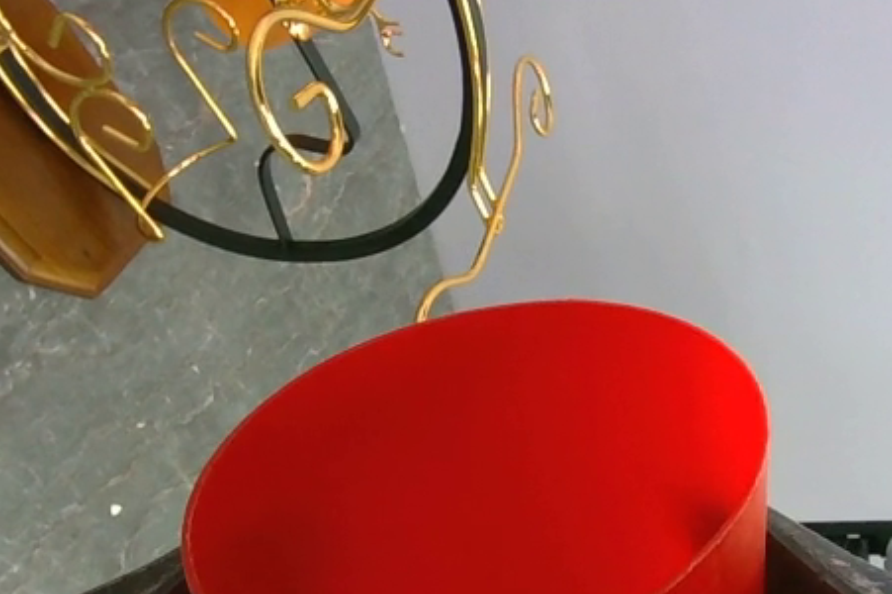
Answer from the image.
Q: Determine the left-right offset of the red cup from the fingertips. Tell me briefly.
A: 0.006 m left, approximately.
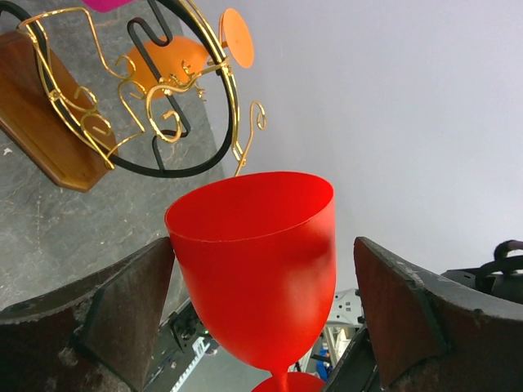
Q: Determine the left-right offset of the red goblet at pixel x=243, y=290 from the fingertips. Tell me briefly.
A: 0.007 m left, approximately.
